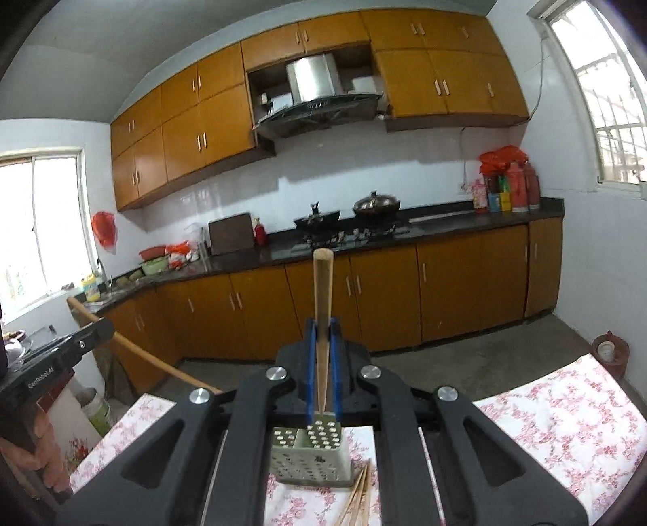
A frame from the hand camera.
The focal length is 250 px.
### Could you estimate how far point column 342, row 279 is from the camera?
around 141.1 cm

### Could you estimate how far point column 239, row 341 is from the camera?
around 164.7 cm

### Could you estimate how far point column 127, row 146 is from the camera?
around 157.6 cm

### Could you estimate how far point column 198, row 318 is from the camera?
around 164.5 cm

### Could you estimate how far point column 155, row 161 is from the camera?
around 158.3 cm

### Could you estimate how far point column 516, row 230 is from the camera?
around 117.3 cm

